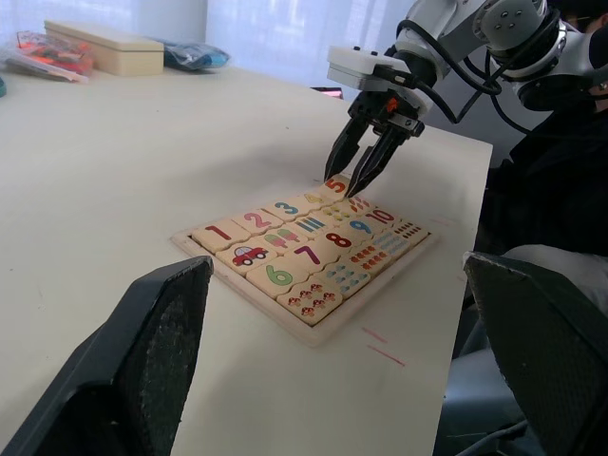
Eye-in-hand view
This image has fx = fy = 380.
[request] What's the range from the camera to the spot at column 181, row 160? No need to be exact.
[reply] 39 centimeters.
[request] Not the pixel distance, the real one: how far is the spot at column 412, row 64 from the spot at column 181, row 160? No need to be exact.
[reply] 25 centimeters.
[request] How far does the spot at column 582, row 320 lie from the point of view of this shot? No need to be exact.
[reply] 6 centimeters.
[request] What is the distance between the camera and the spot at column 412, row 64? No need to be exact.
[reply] 35 centimeters.
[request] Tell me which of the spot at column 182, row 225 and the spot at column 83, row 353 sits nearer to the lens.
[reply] The spot at column 83, row 353.
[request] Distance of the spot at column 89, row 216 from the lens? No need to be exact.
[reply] 27 centimeters.
